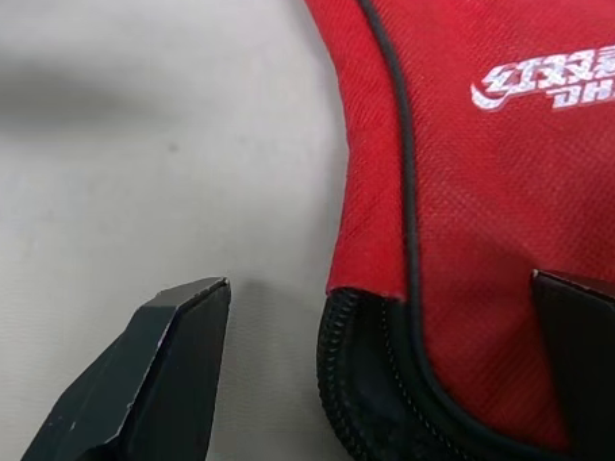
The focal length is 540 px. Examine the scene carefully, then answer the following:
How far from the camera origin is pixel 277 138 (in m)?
0.13

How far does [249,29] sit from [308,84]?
0.03 m

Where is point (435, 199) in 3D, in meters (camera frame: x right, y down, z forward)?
(0.025, -0.006, 0.104)

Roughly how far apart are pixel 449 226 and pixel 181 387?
2.24 inches

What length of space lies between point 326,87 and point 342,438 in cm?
8.9

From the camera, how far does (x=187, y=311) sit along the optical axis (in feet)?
0.26

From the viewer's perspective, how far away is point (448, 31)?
0.410 ft

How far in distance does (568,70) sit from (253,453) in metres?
0.11

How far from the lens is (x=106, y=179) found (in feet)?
0.39

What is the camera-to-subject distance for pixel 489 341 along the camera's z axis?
0.309 ft

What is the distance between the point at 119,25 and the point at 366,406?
0.382 feet

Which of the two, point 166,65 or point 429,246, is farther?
point 166,65

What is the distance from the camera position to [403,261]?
0.320 ft

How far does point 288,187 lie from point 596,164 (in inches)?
2.59

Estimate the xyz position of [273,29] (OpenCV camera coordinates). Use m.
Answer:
(-0.009, -0.056, 0.149)

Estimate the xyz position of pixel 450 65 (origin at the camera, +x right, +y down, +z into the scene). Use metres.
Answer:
(0.032, -0.037, 0.120)

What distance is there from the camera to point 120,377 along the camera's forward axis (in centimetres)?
6.5

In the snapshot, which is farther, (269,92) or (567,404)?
(269,92)

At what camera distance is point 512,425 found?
87 mm

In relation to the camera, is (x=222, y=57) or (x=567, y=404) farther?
(x=222, y=57)

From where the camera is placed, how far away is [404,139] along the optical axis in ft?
0.36
